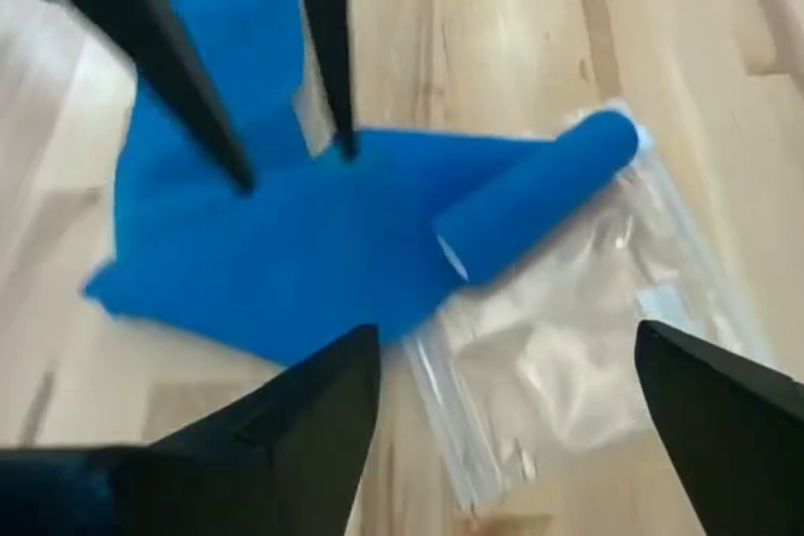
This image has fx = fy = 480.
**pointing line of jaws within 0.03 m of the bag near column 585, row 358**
no

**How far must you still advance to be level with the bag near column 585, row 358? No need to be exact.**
around 0.09 m

